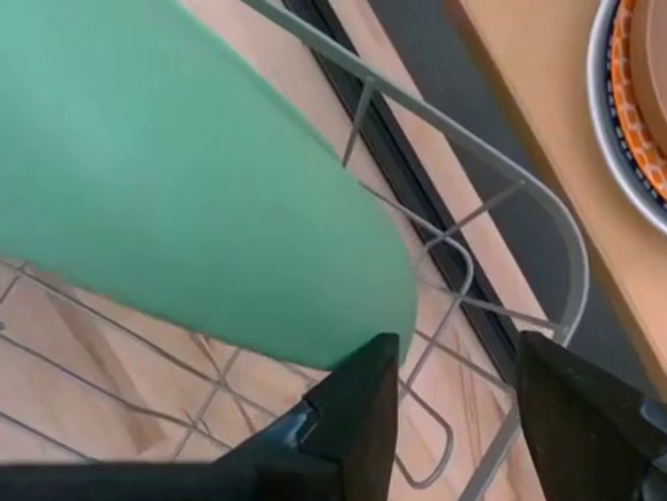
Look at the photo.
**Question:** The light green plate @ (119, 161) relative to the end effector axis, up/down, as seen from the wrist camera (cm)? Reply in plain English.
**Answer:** Just 4.7 cm up.

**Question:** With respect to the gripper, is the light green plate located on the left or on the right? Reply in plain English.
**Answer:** Left, judging by the image.

